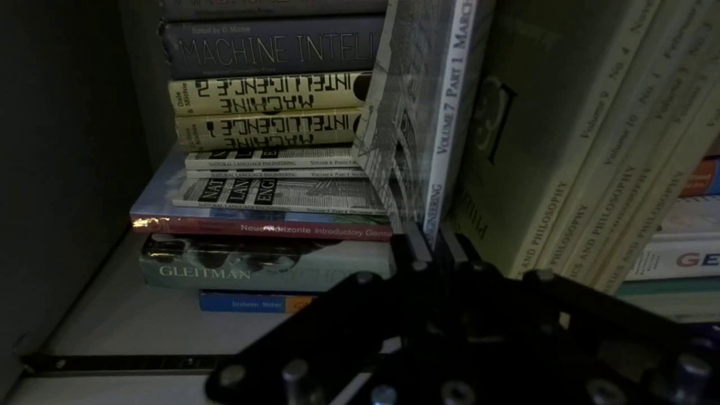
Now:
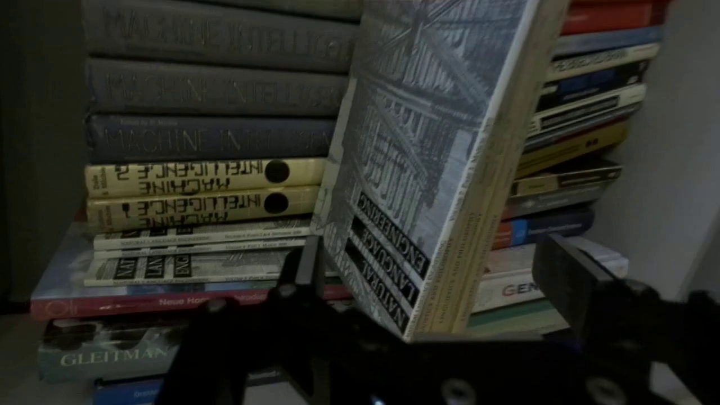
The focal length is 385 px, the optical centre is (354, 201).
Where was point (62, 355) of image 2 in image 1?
[160, 266]
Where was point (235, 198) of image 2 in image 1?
[320, 118]
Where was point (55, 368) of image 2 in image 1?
[156, 276]
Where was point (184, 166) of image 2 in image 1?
[263, 81]
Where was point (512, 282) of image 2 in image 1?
[696, 249]
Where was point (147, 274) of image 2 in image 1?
[230, 198]
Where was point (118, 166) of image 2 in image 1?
[198, 82]
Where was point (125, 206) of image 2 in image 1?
[209, 124]
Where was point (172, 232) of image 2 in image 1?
[258, 154]
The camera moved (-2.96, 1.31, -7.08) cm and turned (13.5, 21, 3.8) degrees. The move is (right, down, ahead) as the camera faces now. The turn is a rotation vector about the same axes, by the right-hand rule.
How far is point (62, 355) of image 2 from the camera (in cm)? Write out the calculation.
In image 1: (160, 266)
Lens distortion: small
Corrected for the turn = (160, 266) rotated by (-13.5, -21, -3.8) degrees = (-93, 433)
Shift in x = -93 - 62 = -155 px
Pixels from centre = -93 - 354 = -447 px
Depth = (focal length * move right - pixels from centre * move ahead) / shift = (385 * (-2.96) - (-447) * (-7.08)) / (-155) = (-1139.6 - 3164.76) / (-155) = -4304.36 / (-155) = 27.8 cm
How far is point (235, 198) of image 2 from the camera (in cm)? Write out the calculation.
In image 1: (320, 118)
Lens distortion: small
Corrected for the turn = (320, 118) rotated by (-13.5, -21, -3.8) degrees = (165, 215)
Shift in x = 165 - 235 = -70 px
Pixels from centre = 165 - 354 = -189 px
Depth = (focal length * move right - pixels from centre * move ahead) / shift = (385 * (-2.96) - (-189) * (-7.08)) / (-70) = (-1139.6 - 1338.12) / (-70) = -2477.72 / (-70) = 35.4 cm
